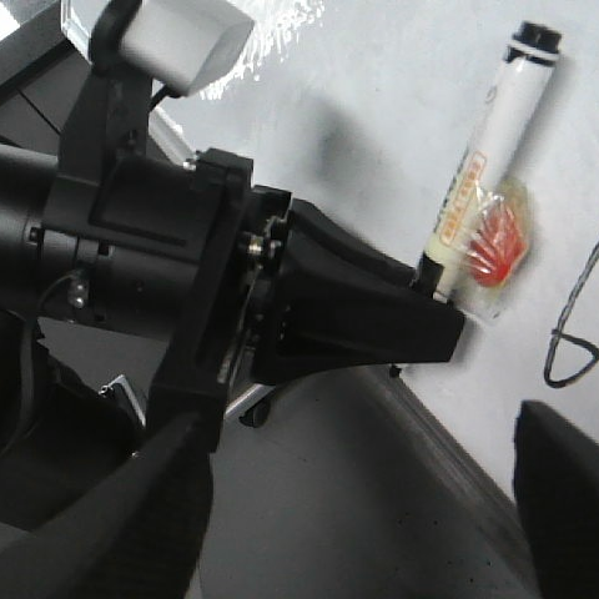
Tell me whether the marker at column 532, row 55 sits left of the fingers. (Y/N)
N.
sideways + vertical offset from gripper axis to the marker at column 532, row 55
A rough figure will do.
Right: 6 cm, up: 7 cm.
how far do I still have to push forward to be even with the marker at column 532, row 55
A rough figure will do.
11 cm.
